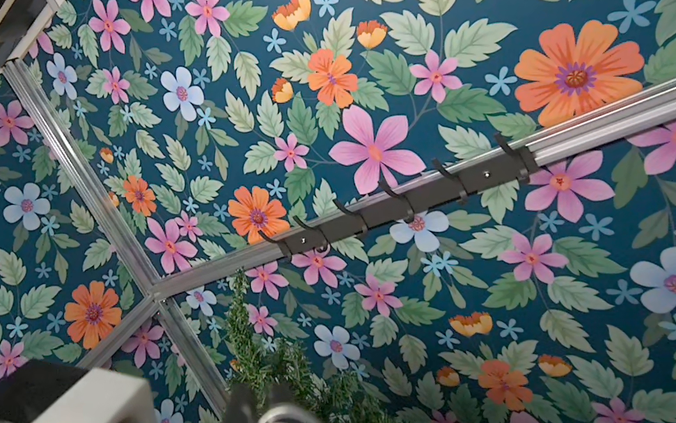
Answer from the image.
The spot at x=605, y=408 — depth? Approximately 75.9 centimetres
Please tell me the depth of the spot at x=641, y=159 as seen from the camera. Approximately 58.1 centimetres
Is the spot at x=63, y=414 at a shallower depth than the spot at x=146, y=12? Yes
Guess how far the spot at x=233, y=396 is from the lens. Approximately 9.5 centimetres
distance the spot at x=169, y=219 and the spot at x=233, y=396 Approximately 86.5 centimetres
